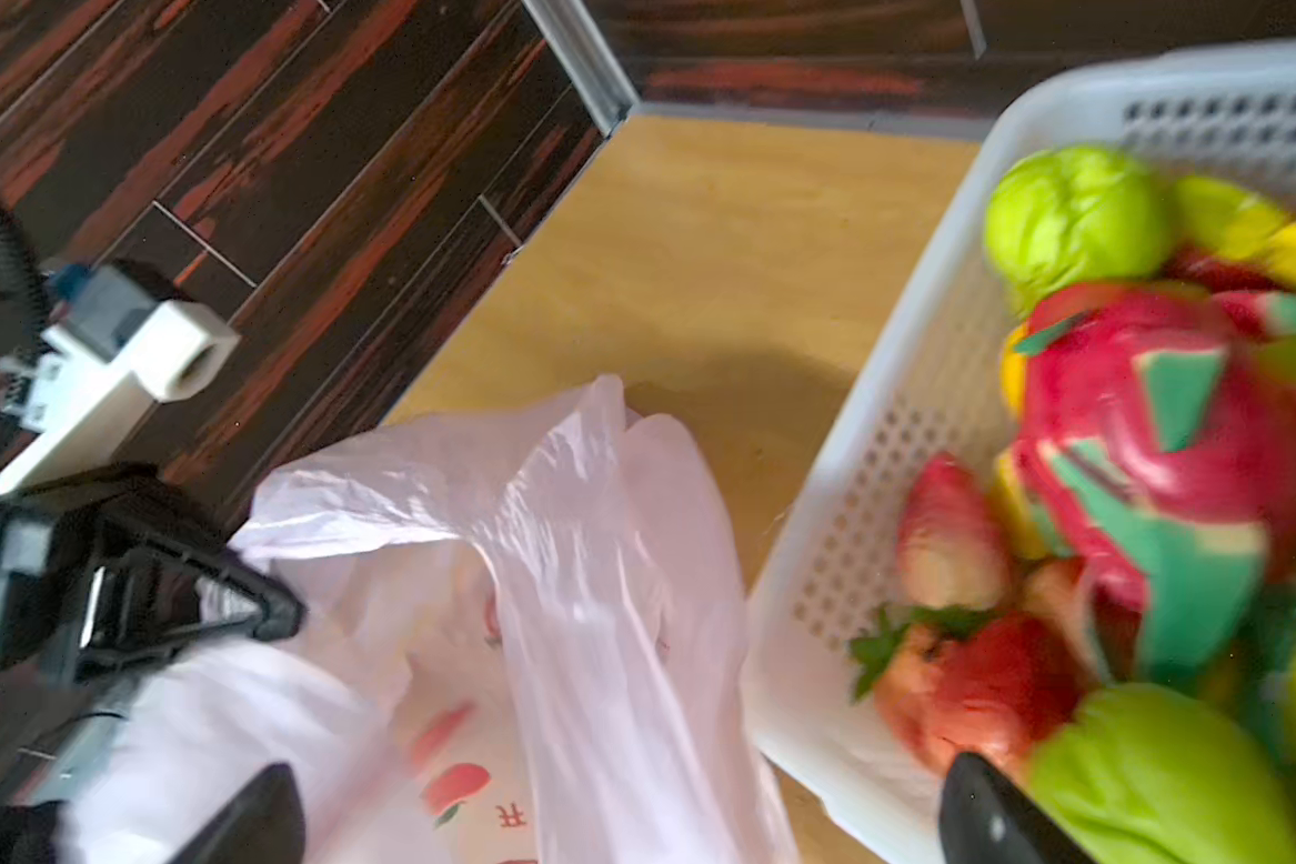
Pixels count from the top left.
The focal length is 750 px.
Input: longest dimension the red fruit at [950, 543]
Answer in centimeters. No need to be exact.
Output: Approx. 6 centimeters.
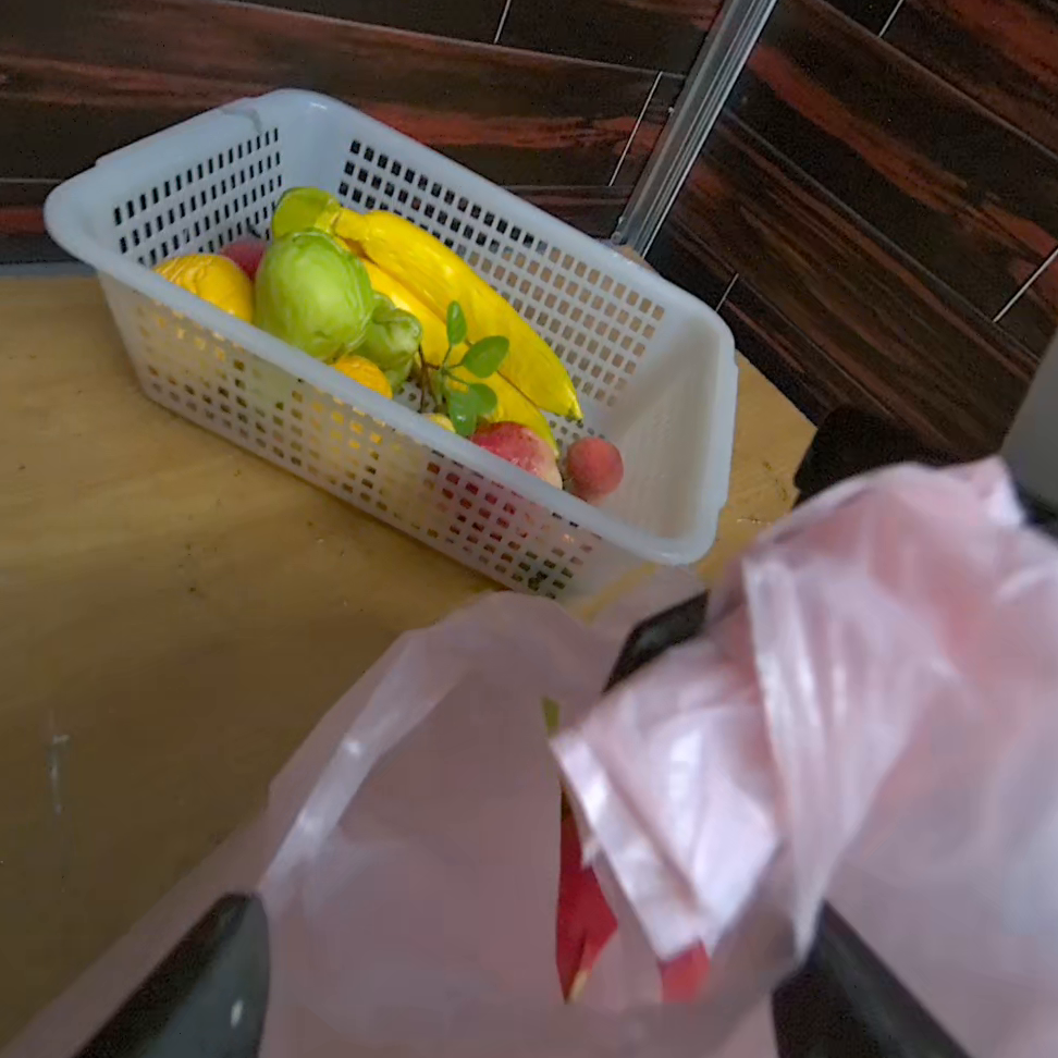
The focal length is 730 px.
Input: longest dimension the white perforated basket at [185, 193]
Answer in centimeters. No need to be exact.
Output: Approx. 35 centimeters.
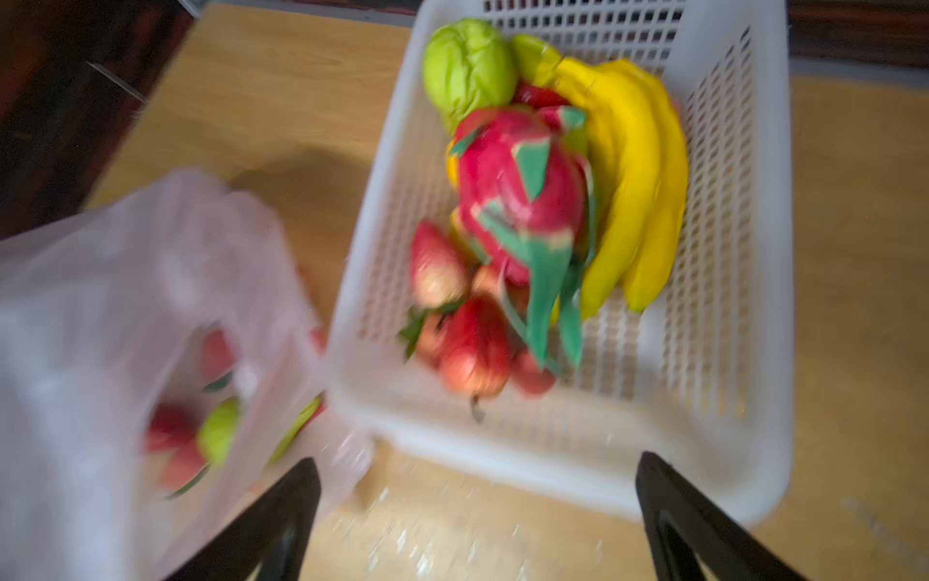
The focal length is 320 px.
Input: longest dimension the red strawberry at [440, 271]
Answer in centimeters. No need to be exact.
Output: Approx. 6 centimeters.
